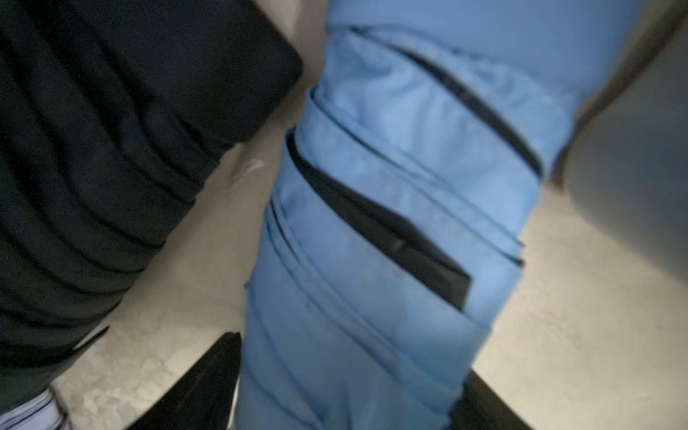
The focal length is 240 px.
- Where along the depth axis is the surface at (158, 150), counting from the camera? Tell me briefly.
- Measured from the camera, the surface at (158, 150) is 6.2 cm away.
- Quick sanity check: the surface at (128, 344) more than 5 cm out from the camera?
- Yes
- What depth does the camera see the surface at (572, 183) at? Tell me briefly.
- In this image, the depth of the surface at (572, 183) is roughly 6.8 cm.
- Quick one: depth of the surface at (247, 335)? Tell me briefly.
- Relative to the camera, the surface at (247, 335) sits at a depth of 6.6 cm.
